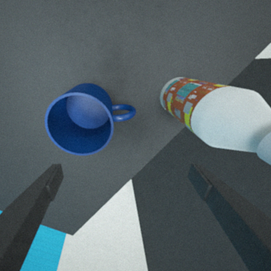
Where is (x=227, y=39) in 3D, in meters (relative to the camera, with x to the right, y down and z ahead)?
(0.142, -0.154, 0.258)

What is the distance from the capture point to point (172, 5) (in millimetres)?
222

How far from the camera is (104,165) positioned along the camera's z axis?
12.98 inches

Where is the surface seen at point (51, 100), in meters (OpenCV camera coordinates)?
(-0.159, -0.064, 0.244)

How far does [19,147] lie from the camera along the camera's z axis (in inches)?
10.73

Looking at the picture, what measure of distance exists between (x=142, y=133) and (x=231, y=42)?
8.19 inches

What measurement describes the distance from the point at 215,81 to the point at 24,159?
0.42 metres

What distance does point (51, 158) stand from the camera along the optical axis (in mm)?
296

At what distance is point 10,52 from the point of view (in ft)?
0.66

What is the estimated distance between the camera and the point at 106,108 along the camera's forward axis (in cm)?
17.5

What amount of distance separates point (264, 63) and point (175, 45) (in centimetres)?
68.9

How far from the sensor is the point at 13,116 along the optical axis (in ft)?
0.80

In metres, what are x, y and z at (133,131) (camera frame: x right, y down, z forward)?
(-0.009, -0.008, 0.302)

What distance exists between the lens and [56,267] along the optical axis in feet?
1.37

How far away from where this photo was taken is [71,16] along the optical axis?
0.657 feet
